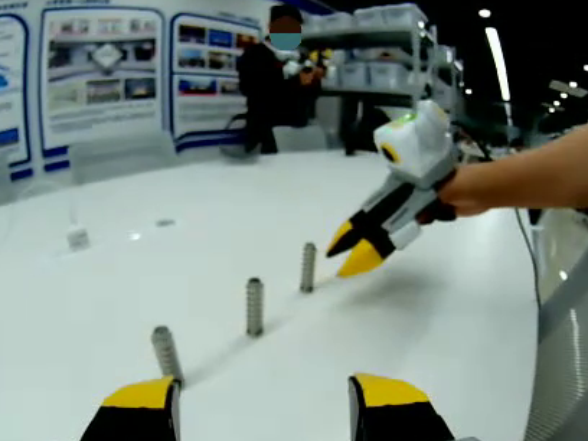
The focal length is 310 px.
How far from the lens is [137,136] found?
3.395 ft

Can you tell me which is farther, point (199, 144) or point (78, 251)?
point (199, 144)

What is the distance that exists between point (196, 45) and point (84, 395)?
8.465 ft

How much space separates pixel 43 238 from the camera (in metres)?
0.433

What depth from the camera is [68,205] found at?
2.058ft

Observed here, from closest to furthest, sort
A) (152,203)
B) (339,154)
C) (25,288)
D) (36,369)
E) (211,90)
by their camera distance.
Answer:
(36,369), (25,288), (152,203), (339,154), (211,90)

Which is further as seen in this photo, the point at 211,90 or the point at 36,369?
the point at 211,90

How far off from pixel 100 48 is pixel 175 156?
130.8 centimetres

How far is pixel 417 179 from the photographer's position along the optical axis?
0.961ft

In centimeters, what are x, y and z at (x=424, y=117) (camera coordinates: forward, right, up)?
(26.4, 12.7, 9.9)

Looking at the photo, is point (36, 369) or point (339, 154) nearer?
point (36, 369)

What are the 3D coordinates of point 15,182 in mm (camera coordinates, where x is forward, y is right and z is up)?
(1348, -1769, 282)

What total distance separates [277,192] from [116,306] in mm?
541

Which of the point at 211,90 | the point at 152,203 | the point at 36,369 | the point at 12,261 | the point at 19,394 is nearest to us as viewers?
the point at 19,394

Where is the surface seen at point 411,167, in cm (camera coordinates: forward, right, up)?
(28.9, 11.9, 5.3)

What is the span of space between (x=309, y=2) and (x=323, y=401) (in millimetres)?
3859

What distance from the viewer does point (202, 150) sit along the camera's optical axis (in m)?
2.463

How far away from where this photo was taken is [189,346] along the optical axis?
245 mm

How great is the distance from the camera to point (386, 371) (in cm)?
23.0

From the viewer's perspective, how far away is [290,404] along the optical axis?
0.642 ft

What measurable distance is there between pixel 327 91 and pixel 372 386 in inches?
118.98

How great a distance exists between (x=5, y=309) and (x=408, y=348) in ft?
1.501

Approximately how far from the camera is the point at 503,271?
405mm
